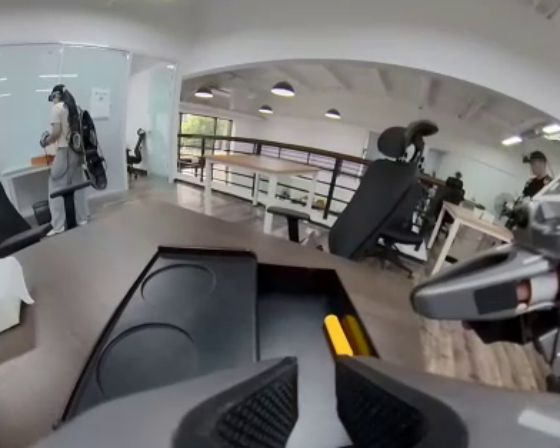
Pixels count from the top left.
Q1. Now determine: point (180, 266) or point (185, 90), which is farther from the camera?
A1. Point (185, 90), I'd say.

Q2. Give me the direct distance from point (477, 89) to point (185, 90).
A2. Somewhere around 5.39 metres.

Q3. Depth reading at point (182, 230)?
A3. Around 0.52 metres.

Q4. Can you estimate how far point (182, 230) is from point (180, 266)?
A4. Roughly 0.28 metres.

